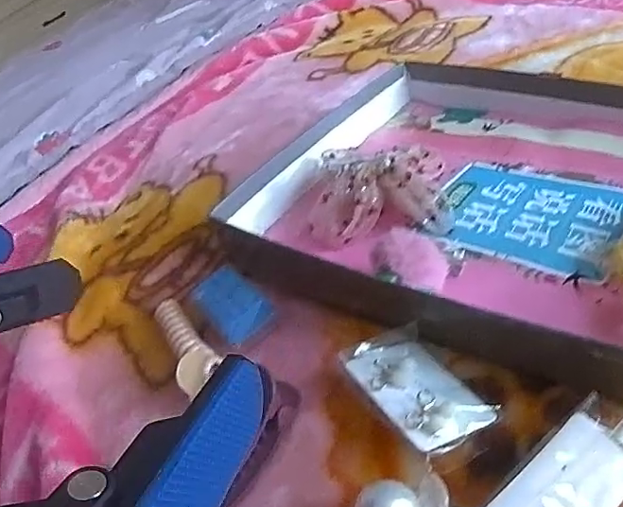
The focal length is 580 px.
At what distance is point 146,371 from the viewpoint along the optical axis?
0.327 meters

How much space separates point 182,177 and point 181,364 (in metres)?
0.231

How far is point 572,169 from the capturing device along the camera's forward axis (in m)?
0.353

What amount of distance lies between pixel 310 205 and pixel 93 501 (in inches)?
12.93

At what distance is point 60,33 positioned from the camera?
1.333m

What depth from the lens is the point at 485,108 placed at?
17.12 inches

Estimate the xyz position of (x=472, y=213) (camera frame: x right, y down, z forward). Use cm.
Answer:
(9.7, -2.4, 34.1)

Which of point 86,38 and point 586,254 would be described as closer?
point 586,254

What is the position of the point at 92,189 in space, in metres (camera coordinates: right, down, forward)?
(-0.217, -0.056, 0.536)

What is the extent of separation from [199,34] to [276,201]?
56.2cm

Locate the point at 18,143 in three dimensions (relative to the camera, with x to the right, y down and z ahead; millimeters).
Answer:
(-398, -131, 691)

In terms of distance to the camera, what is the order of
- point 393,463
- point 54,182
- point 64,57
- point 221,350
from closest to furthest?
point 393,463, point 221,350, point 54,182, point 64,57

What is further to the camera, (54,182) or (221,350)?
(54,182)

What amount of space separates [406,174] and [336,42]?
0.368 m

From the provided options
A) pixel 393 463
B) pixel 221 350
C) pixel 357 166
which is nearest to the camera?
pixel 393 463

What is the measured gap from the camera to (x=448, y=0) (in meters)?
0.673

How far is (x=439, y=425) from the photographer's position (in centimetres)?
22.3

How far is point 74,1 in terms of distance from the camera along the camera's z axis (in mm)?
2246

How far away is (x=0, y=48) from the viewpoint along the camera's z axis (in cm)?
202.9

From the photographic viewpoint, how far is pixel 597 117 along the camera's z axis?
372mm

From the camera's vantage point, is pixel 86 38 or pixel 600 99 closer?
pixel 600 99

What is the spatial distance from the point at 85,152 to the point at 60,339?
0.316 meters

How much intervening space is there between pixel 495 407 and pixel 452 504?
0.046 meters
